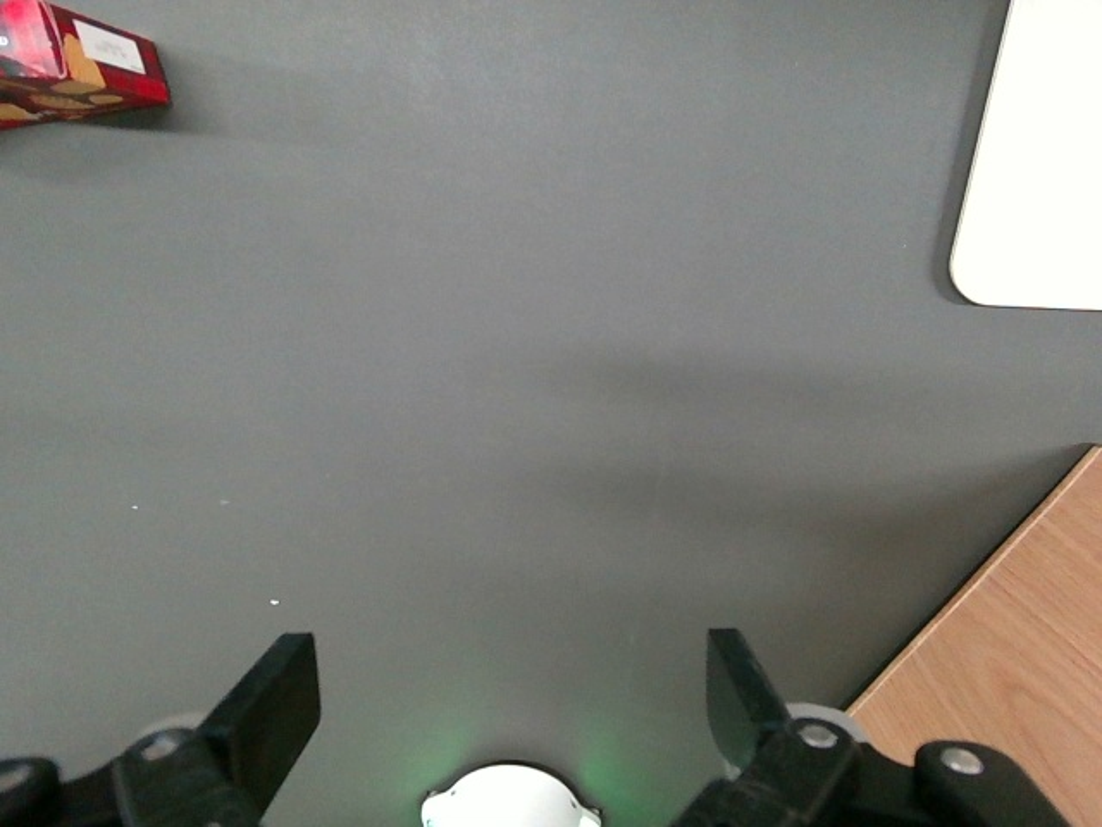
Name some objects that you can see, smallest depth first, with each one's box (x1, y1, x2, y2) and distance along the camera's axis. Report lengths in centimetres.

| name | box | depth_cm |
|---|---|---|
| red box | [0, 0, 170, 131] | 38.3 |
| wooden board | [849, 448, 1102, 827] | 50.8 |

